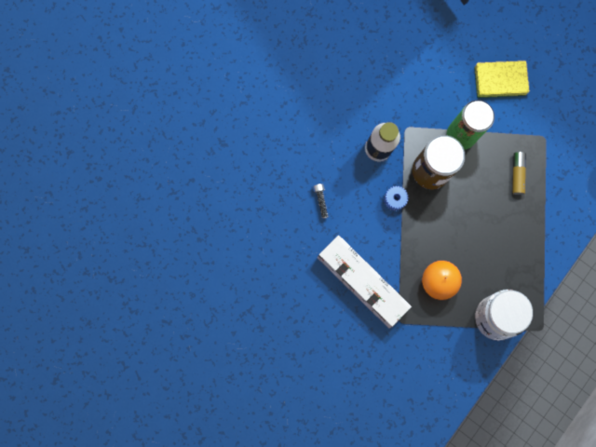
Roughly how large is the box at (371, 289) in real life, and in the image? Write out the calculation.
Real span ≈ 16.5 cm
Edges: (327, 246), (400, 317)
Apparent span = √((400 - 327)² + (317 - 246)²) = 102 px
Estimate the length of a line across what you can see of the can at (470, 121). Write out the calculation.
Real span ≈ 4.9 cm
Edges: (460, 112), (482, 133)
Apparent span = √((482 - 460)² + (133 - 112)²) = 30 px
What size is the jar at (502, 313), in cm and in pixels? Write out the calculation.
Real span ≈ 7.2 cm
Edges: (496, 293), (511, 336)
Apparent span = √((511 - 496)² + (336 - 293)²) = 46 px
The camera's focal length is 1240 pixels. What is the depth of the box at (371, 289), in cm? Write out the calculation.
Depth = focal length × real span / apparent span = 1240 × 16.5 / 102 = 200.6 cm
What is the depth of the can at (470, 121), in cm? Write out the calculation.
Depth = focal length × real span / apparent span = 1240 × 4.9 / 30 = 202.5 cm
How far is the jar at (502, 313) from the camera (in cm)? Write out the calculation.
Depth = focal length × real span / apparent span = 1240 × 7.2 / 46 = 194.1 cm
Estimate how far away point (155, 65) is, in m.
2.095
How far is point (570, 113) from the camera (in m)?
2.141
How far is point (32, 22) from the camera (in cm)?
209.0
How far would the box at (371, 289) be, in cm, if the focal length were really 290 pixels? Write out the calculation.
Depth = focal length × real span / apparent span = 290 × 16.5 / 102 = 46.9 cm
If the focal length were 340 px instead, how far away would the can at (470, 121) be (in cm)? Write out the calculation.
Depth = focal length × real span / apparent span = 340 × 4.9 / 30 = 55.5 cm
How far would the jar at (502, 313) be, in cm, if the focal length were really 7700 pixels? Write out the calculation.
Depth = focal length × real span / apparent span = 7700 × 7.2 / 46 = 1205.2 cm
